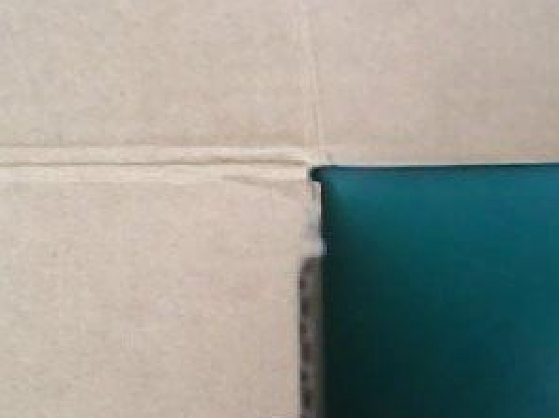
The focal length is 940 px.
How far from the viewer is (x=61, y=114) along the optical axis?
0.19 m

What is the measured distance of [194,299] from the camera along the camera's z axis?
18.7 cm

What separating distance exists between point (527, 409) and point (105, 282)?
0.287 ft

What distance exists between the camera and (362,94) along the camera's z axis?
0.538 feet

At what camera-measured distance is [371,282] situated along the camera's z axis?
0.17 metres

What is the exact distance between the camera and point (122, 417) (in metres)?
0.20

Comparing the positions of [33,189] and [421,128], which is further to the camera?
[33,189]

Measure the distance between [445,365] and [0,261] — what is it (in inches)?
3.83

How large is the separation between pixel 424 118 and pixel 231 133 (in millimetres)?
37

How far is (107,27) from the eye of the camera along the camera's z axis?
181 millimetres

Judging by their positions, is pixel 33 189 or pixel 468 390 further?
pixel 33 189

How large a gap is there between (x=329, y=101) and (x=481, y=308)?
0.04 metres

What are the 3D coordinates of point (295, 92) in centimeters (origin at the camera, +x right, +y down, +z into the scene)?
(0.3, -2.1, 16.9)

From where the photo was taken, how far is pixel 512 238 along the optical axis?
158 mm

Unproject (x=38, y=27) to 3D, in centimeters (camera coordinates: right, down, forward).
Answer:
(-4.6, -3.5, 18.7)

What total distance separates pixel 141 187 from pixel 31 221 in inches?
1.10

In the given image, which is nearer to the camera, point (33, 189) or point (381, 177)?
point (381, 177)

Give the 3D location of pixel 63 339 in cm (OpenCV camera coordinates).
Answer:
(-4.6, 2.8, 20.1)

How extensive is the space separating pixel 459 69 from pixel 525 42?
0.038 feet

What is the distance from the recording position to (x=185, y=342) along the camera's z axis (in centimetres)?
18.9

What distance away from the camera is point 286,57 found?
0.552 feet
